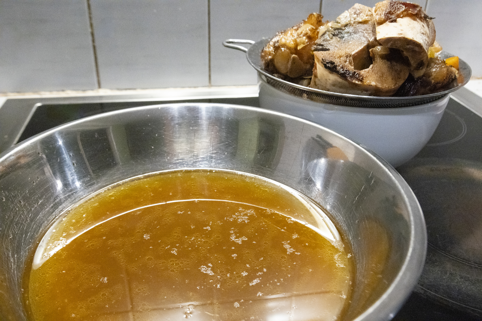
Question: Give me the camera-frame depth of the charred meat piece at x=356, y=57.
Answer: 54.5 cm.

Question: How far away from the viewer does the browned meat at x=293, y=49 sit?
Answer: 59.0 cm.

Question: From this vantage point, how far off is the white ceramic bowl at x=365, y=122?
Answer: 55.1 cm.

